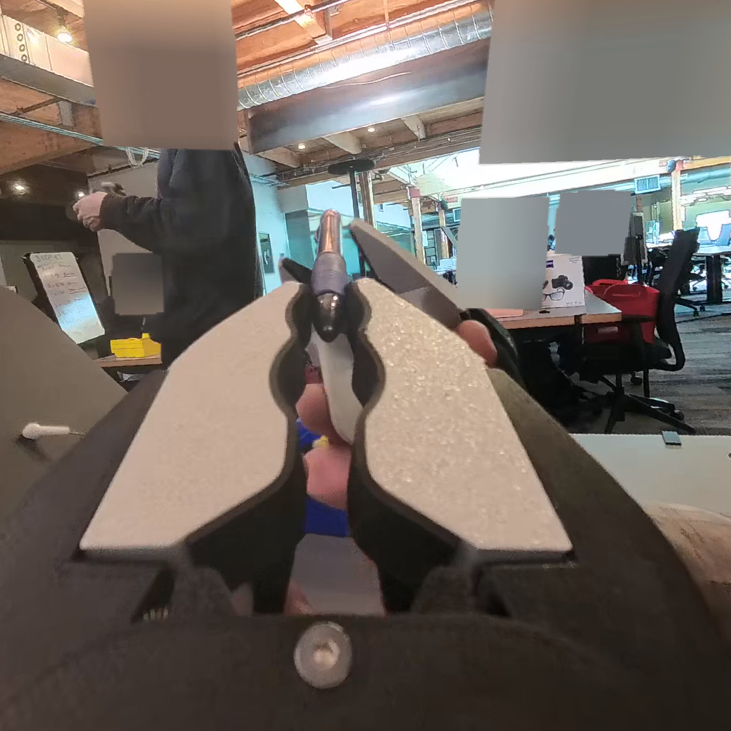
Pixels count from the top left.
> Measure the straight-line distance from pixel (156,456) to pixel (285,85). In cm, please. Digits only.
456.5
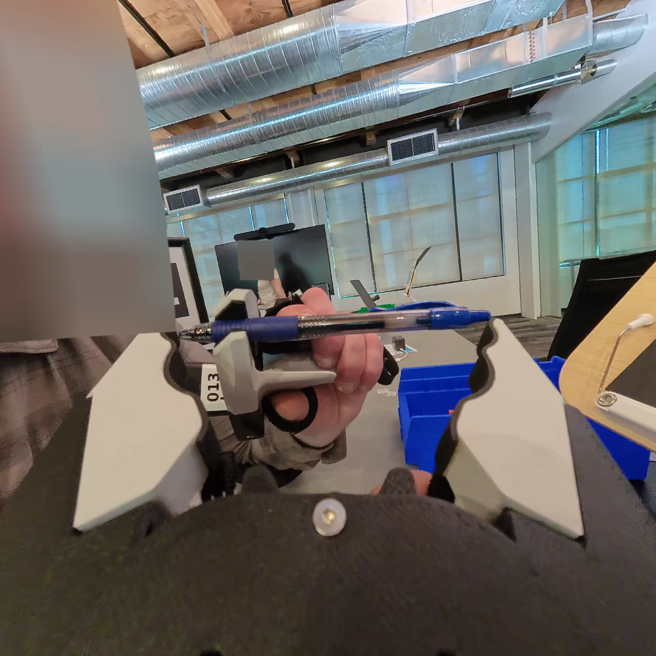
> Measure the straight-line distance from pixel (194,52) to pixel (238,481). In cm, please. Digits only.
325.3
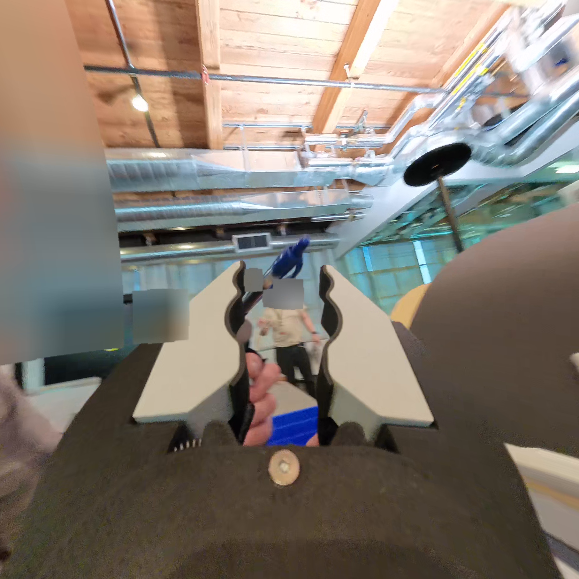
> Measure the straight-line distance from pixel (224,118) to pixel (443,94). In cm, please. Digits only.
228.3
